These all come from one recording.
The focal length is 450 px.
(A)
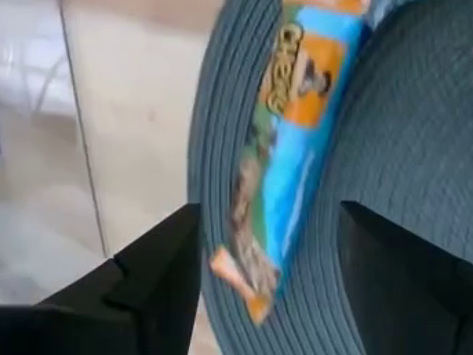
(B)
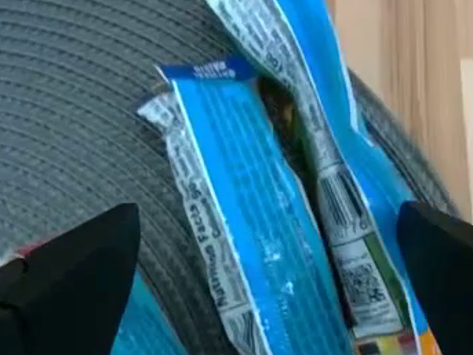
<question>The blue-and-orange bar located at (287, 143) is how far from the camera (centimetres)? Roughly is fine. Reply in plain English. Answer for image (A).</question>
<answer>I'd say 16 centimeters.</answer>
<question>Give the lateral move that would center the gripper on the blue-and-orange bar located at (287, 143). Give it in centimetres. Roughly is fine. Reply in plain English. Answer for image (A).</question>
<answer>Approximately 1 centimeter right.</answer>
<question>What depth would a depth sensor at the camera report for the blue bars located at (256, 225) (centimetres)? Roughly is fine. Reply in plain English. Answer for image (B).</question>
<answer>The blue bars located at (256, 225) sits about 11 centimeters away.</answer>
